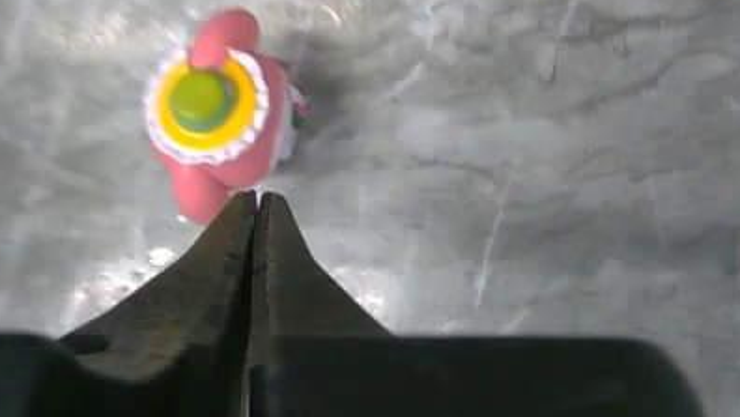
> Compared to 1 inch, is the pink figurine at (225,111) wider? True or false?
True
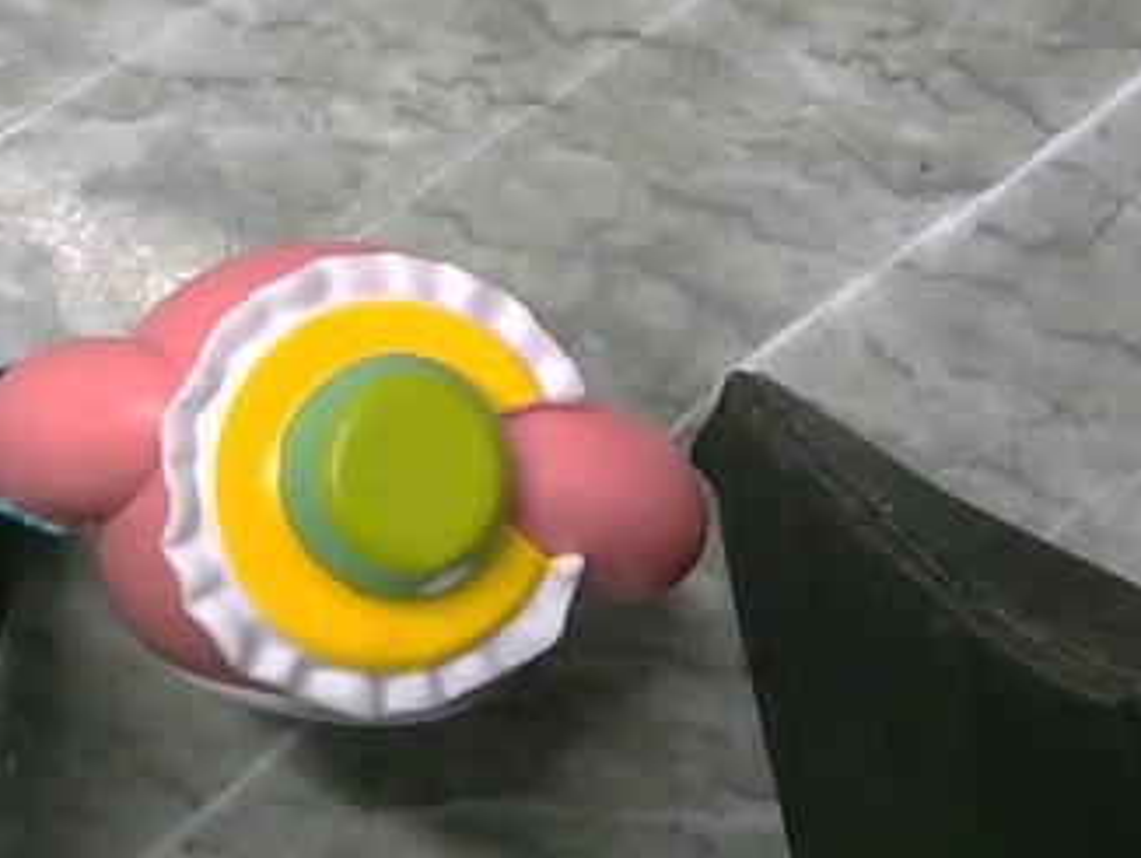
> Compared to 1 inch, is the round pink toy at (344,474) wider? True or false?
True
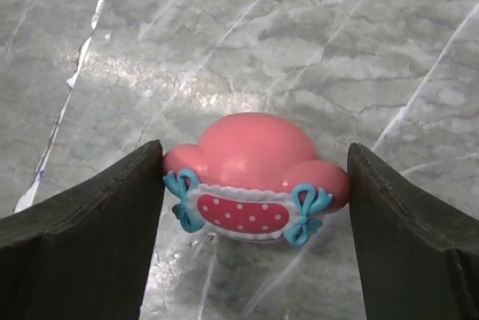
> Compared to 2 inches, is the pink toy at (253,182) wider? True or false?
False
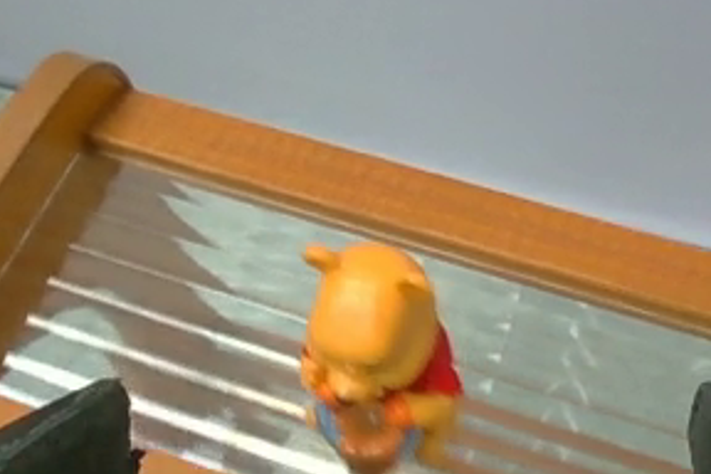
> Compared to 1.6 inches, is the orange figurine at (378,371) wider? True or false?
False
